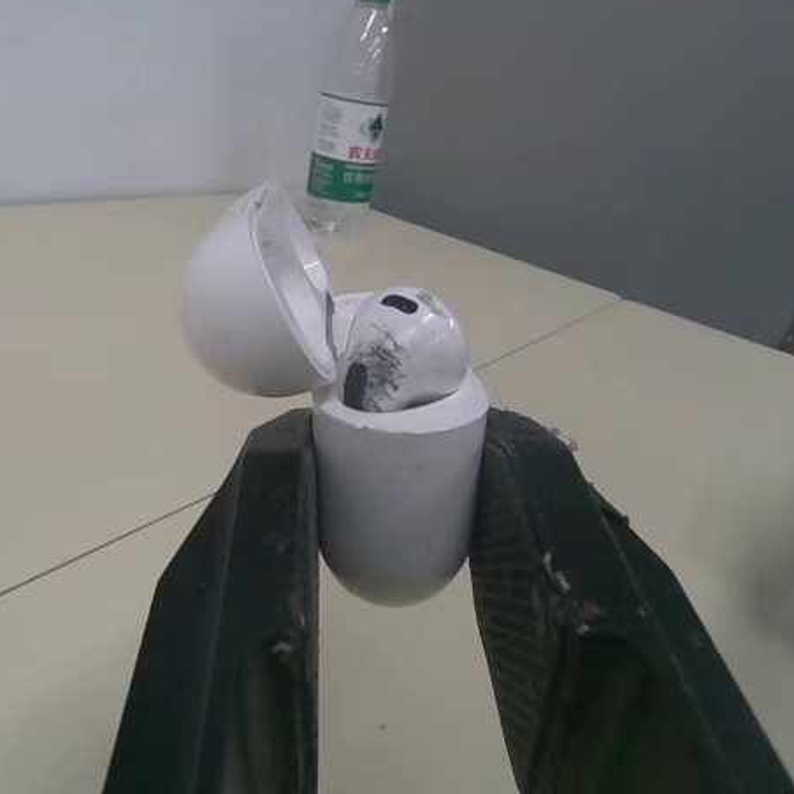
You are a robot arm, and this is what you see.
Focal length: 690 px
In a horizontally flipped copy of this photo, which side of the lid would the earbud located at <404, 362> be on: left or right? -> left
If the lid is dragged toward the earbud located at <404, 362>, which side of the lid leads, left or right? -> right
